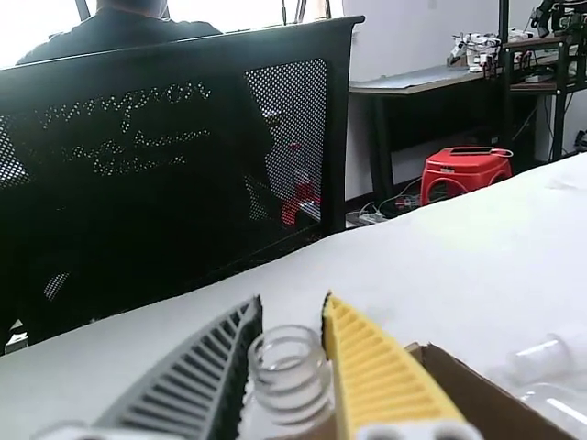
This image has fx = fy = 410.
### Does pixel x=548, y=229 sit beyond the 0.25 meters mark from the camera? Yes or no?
yes

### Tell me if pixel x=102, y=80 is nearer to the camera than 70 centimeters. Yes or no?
yes

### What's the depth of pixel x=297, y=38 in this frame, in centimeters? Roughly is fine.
39 centimeters

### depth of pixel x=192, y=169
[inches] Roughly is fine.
17 inches

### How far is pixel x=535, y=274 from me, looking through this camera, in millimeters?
297 millimeters

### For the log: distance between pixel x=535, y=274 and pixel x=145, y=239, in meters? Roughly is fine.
0.36 meters

